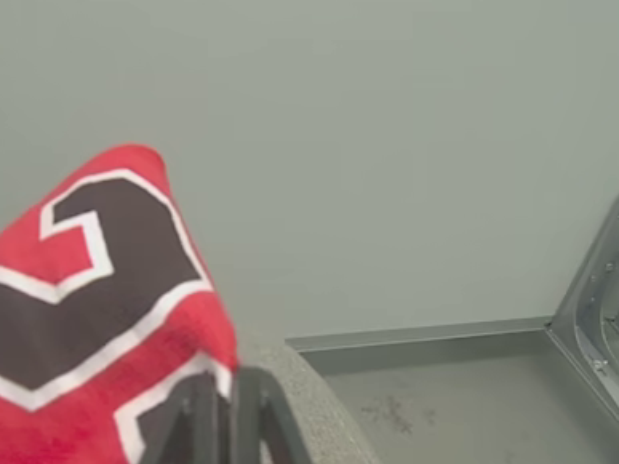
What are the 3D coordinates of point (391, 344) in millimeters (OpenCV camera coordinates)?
(81, 116, 813)

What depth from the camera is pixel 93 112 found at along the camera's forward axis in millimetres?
542

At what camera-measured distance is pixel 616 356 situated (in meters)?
0.861

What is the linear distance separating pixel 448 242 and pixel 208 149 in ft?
0.860

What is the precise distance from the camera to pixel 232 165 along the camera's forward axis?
0.609m

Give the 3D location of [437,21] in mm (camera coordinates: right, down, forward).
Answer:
(88, -148, 597)

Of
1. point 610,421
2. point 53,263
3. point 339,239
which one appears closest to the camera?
point 53,263

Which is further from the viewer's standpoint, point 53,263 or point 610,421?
point 610,421

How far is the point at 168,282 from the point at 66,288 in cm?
1.5

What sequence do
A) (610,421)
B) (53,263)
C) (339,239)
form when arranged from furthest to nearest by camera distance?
(610,421) → (339,239) → (53,263)

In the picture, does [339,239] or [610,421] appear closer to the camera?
[339,239]

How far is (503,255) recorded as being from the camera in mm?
783

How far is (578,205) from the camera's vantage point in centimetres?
77.4

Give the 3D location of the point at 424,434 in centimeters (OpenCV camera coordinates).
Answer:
(11.0, 19.6, 76.4)

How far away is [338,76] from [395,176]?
116 millimetres

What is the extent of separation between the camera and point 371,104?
2.035 feet

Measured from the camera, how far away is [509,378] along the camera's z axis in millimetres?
855

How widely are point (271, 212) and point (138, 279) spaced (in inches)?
21.30

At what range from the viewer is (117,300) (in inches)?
4.25

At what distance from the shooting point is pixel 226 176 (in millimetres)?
614

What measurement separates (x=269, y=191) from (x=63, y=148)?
168 mm

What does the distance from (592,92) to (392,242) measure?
0.655 ft
